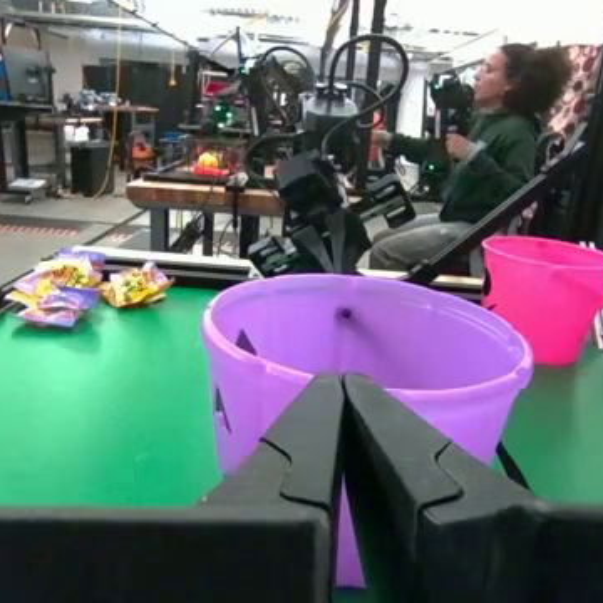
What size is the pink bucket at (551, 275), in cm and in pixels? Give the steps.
True size: about 14.7 cm
Opposite edges: (538, 362), (552, 240)
Apparent size = sqrt((552 - 538)^2 + (362 - 240)^2) = 123 px
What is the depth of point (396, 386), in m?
0.382
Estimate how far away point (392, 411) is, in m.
0.086
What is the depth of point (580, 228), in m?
0.758
